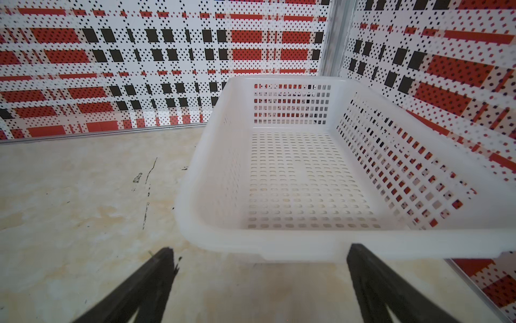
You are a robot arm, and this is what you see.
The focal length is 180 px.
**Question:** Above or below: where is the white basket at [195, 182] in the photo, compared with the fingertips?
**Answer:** The white basket at [195, 182] appears above the fingertips in the photo.

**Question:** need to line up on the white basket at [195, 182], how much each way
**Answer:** Move 5.1 cm left and 0.5 cm up to align with the white basket at [195, 182].

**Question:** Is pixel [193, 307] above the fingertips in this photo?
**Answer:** No.

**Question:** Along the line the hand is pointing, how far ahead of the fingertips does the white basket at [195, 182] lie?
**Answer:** I'd say 6.2 cm.

